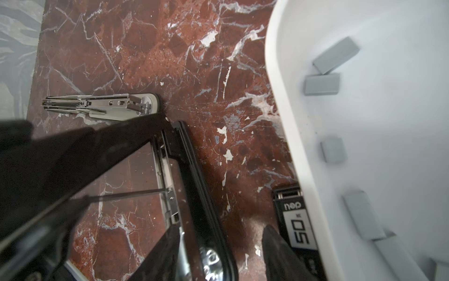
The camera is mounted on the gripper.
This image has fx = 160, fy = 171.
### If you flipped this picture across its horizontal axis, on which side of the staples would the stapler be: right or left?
left

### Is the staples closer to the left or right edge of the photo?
right

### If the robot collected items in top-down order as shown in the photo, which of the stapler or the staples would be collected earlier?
the staples

